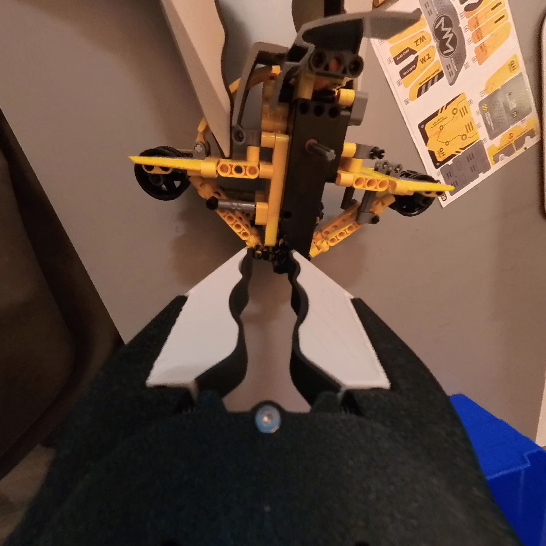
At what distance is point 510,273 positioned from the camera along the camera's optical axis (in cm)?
29.3

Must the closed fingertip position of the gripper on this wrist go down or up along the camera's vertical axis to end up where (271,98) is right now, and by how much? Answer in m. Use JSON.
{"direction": "up", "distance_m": 0.082}

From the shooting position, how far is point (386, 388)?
63mm

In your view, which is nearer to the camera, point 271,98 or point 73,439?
point 73,439

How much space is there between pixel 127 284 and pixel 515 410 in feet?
1.92

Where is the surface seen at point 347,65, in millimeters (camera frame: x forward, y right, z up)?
(95, 31, 86)

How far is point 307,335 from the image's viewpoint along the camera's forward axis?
0.08 m

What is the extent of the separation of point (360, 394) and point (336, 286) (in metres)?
0.05

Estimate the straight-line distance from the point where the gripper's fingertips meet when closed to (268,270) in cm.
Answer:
10.5

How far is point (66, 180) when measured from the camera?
0.21 m

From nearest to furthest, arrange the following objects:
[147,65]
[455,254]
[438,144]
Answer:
1. [147,65]
2. [438,144]
3. [455,254]

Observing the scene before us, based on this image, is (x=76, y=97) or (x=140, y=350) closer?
(x=140, y=350)

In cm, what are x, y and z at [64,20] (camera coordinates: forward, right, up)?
(18.2, -16.6, 20.1)

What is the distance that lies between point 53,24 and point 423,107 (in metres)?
0.33

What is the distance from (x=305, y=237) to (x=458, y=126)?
0.23 m

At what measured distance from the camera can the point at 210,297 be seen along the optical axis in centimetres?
9.4

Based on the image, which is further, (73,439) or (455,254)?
(455,254)

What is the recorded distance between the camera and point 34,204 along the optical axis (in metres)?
0.21

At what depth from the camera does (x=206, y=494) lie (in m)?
0.04

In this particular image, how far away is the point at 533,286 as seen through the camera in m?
0.30

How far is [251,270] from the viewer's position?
13.0 cm

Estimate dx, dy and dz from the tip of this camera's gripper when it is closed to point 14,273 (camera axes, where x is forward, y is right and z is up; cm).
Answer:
(2.1, -19.6, -1.5)

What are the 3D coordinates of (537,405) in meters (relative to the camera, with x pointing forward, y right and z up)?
(0.363, 0.419, -0.209)

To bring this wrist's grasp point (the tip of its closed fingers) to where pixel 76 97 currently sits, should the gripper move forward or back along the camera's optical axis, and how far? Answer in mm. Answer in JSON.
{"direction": "forward", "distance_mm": 43}

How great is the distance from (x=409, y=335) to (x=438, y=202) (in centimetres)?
16.9

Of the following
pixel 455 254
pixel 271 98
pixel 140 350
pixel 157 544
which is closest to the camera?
pixel 157 544

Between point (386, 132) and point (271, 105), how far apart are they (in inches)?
6.58
